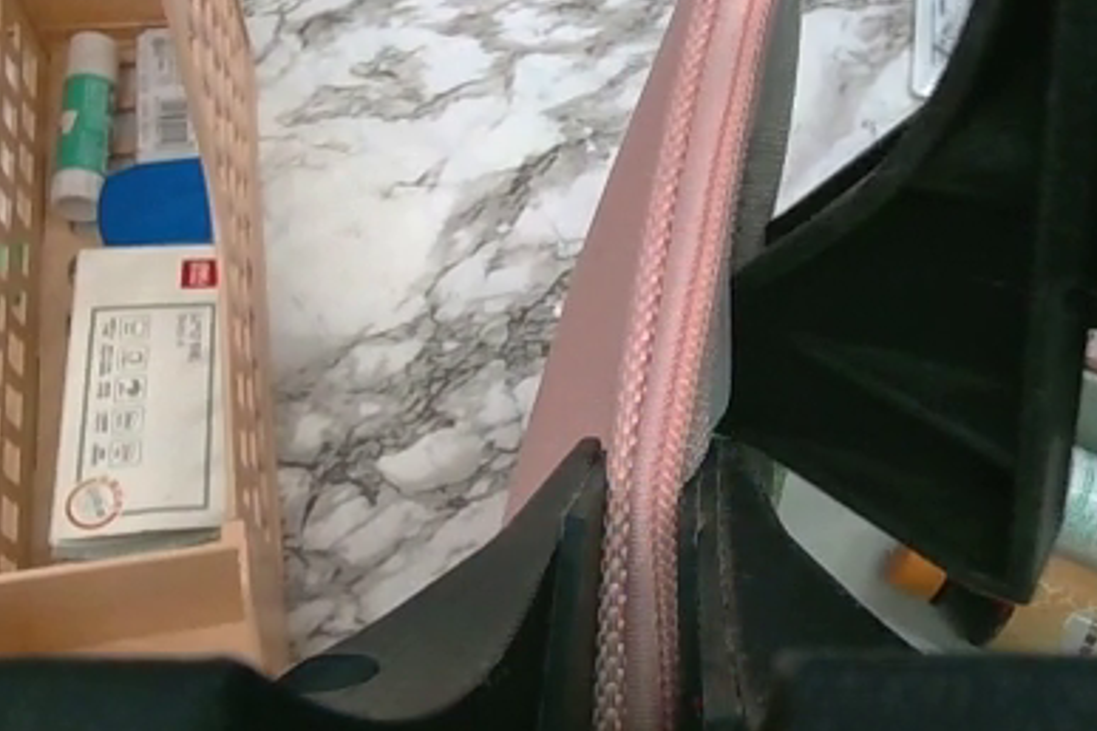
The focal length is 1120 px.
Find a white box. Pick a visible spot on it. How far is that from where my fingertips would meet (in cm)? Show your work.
Where the fingertips would meet: at (653, 465), depth ≈ 14.9 cm
White box: at (145, 398), depth ≈ 37.8 cm
Forward = object depth - fingertip depth = 37.8 - 14.9 = 22.9 cm
Right of the fingertips ≈ -18.5 cm
Down from the fingertips ≈ 0.6 cm
Total distance = sqrt(forward^2 + right^2 + down^2) = sqrt(22.9^2 + (-18.5)^2 + 0.6^2) = 29.4 cm
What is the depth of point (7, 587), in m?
0.305
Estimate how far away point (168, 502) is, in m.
0.364
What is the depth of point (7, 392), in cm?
37.7
